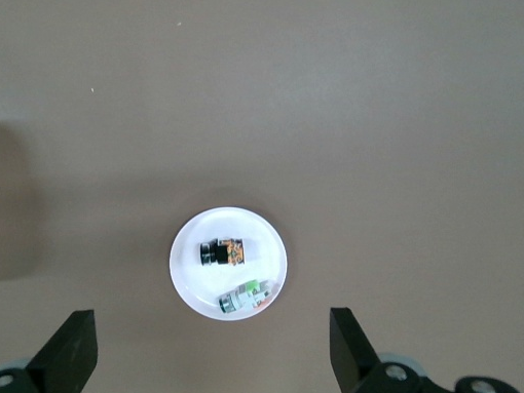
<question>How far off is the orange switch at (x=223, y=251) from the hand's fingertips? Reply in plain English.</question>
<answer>The separation between the fingertips and the orange switch at (x=223, y=251) measures 44.9 cm.</answer>
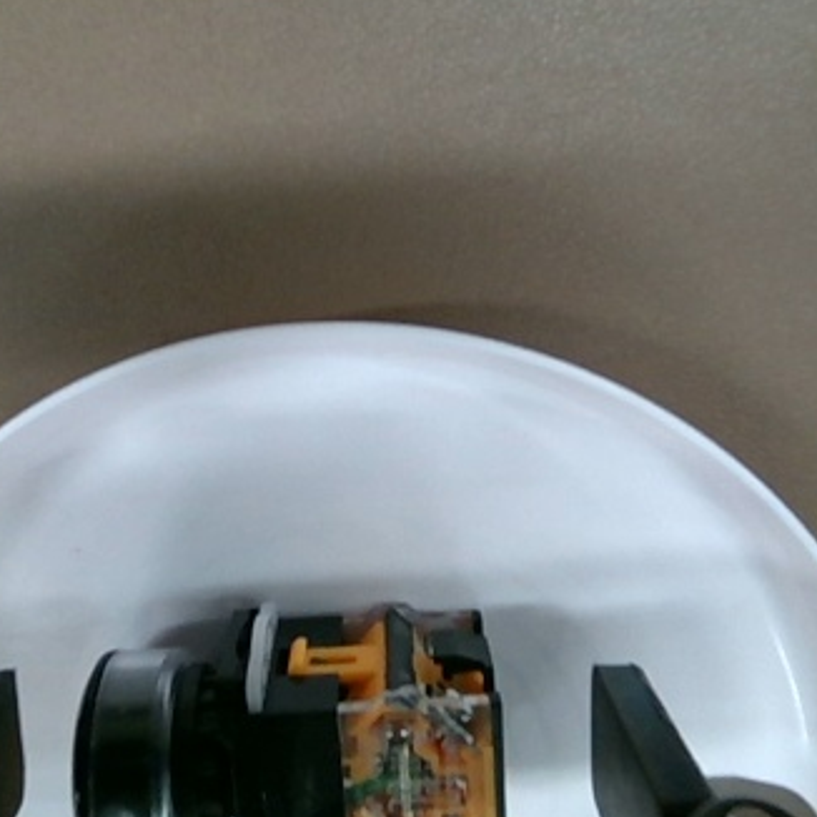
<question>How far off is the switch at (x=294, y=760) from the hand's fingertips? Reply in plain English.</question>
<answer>The separation between the fingertips and the switch at (x=294, y=760) measures 1.7 cm.</answer>
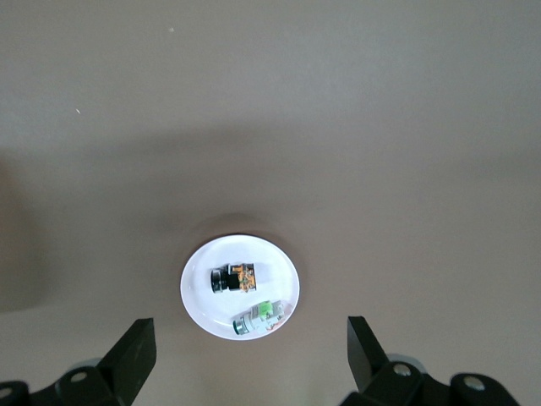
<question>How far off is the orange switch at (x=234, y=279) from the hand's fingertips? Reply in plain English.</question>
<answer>The separation between the fingertips and the orange switch at (x=234, y=279) measures 33.0 cm.</answer>
